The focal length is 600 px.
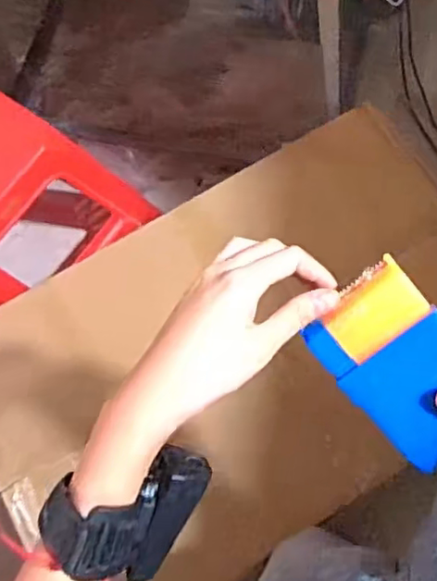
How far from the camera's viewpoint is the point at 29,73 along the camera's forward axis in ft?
5.268

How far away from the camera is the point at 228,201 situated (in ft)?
3.315

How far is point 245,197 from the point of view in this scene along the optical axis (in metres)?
1.004

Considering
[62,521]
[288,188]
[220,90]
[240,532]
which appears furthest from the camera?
[220,90]

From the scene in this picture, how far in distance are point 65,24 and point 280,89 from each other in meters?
0.574

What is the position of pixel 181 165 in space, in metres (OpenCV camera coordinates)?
(-0.085, -0.315, 1.485)

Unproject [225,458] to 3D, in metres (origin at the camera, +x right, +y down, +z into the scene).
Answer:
(0.020, 0.291, 1.112)

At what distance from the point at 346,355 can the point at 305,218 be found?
0.663 meters

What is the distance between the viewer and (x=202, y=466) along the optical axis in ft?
1.245

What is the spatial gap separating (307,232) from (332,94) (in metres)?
0.255

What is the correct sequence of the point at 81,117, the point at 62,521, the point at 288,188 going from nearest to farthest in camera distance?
the point at 62,521, the point at 288,188, the point at 81,117

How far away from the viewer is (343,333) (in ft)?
1.153

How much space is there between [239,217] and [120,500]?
0.718 m

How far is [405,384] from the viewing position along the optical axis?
0.355 meters

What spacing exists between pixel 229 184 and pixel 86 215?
61.9cm

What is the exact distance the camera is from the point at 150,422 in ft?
1.082

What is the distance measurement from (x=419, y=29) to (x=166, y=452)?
1914mm

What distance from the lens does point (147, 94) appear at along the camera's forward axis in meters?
1.514

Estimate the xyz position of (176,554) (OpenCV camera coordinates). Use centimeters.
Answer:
(-6.1, 43.8, 109.3)

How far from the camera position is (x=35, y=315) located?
40.74 inches

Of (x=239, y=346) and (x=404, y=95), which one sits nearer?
(x=239, y=346)

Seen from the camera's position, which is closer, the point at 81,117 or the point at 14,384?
the point at 14,384
